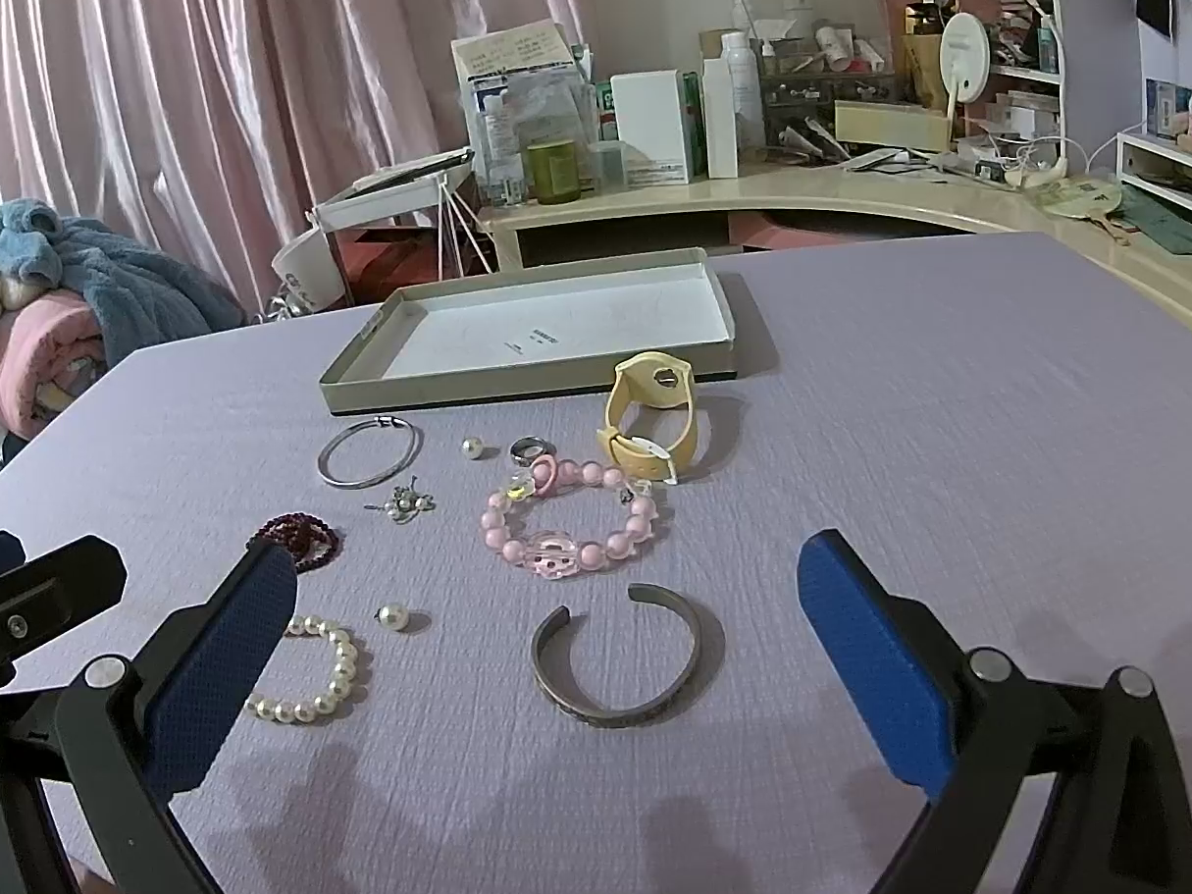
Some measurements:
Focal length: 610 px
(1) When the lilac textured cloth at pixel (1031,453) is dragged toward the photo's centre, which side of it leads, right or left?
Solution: left
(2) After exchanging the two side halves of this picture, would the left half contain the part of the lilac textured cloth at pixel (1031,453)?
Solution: yes
